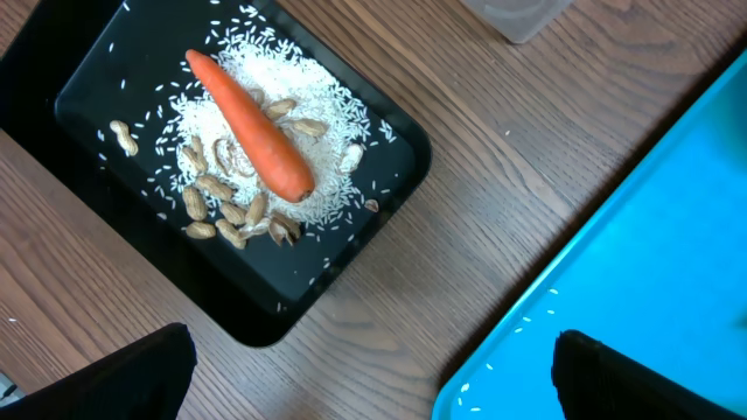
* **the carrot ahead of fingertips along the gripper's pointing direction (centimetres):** 17.3
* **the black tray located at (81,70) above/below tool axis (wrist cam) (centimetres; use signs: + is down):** -4.3
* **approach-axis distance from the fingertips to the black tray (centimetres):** 23.1
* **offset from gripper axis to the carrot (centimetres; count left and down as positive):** (7.8, -1.6)
